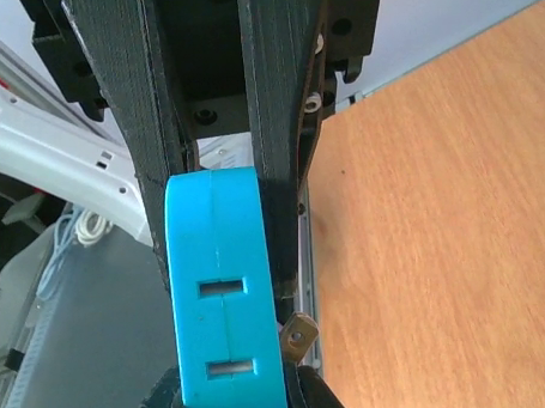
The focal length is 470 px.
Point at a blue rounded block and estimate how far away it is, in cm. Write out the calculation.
Location: (225, 328)
Opposite edges: (176, 332), (275, 320)
Size in pixels = sqrt((275 - 176)^2 + (332 - 320)^2) = 100 px
Physical size: about 1.6 cm
Distance = focal length * physical size / size in pixels = 470 * 1.6 / 100 = 7.5 cm
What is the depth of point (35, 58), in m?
0.664
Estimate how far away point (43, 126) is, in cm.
37.1
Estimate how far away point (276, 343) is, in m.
0.074
